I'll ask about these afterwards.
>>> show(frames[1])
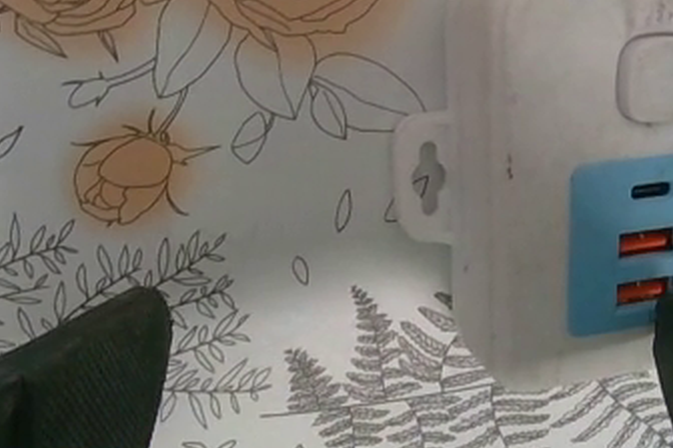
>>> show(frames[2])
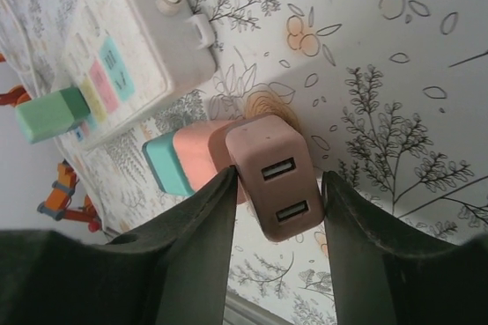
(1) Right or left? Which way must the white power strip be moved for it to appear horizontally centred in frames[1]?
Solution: left
